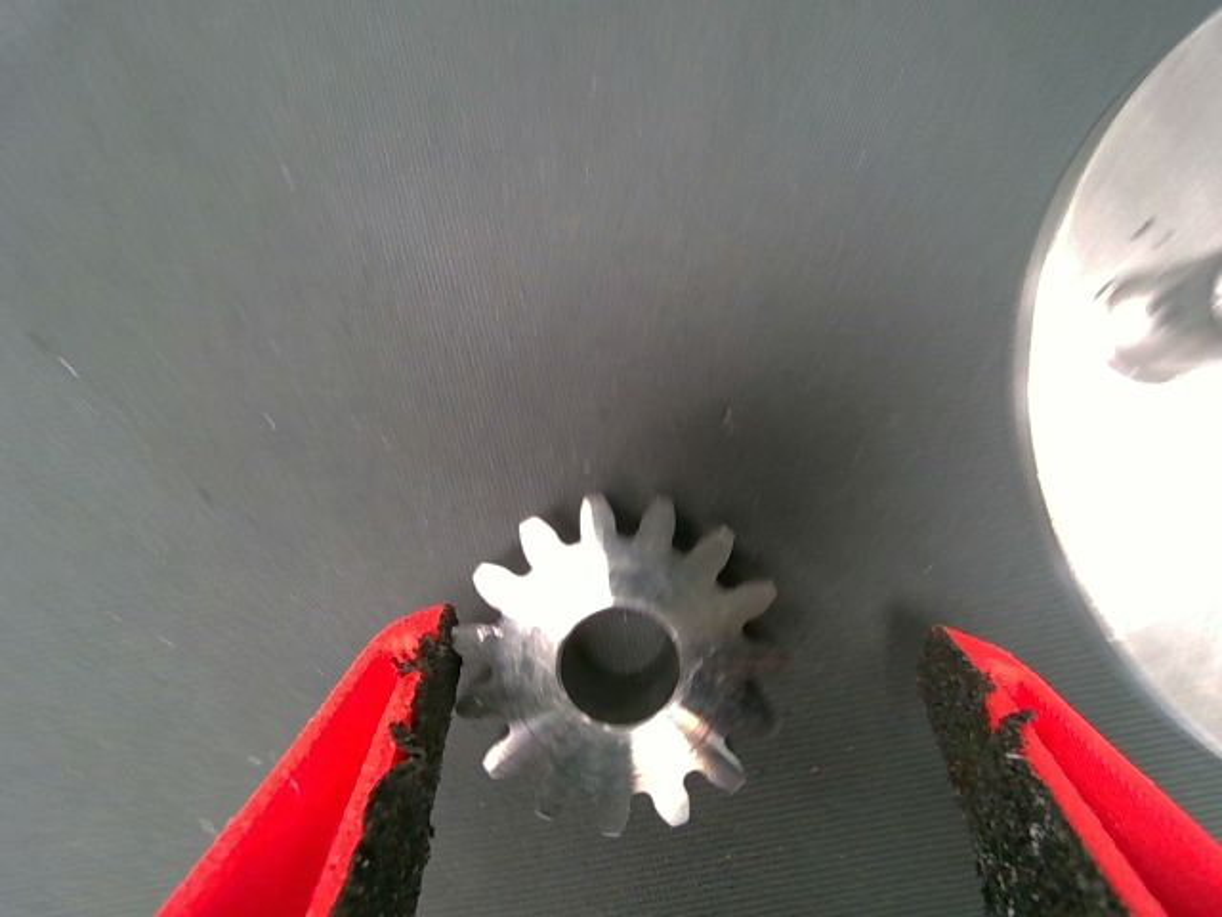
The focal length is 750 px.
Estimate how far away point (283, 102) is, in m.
0.112
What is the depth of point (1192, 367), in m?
0.105
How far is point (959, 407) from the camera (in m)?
0.112
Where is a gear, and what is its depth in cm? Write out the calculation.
Pixel: (600, 755)
Edge pixels: (459, 650), (751, 678)
Size in the image = sqrt((751 - 459)^2 + (678 - 650)^2) = 293 px
True size: about 3.9 cm
Depth = focal length * true size / size in the image = 750 * 3.9 / 293 = 10.0 cm
